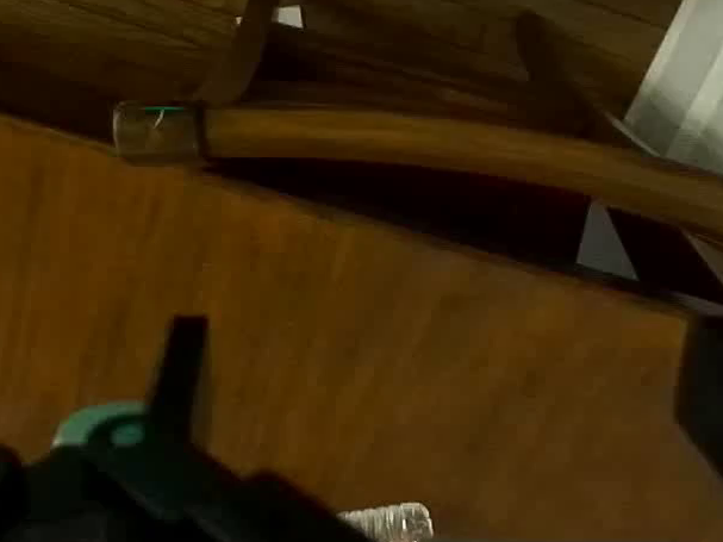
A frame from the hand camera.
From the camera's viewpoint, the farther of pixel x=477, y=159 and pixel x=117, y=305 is pixel x=117, y=305.
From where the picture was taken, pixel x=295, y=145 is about 36.6 centimetres away.
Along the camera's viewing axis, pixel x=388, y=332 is 62.7 centimetres out.
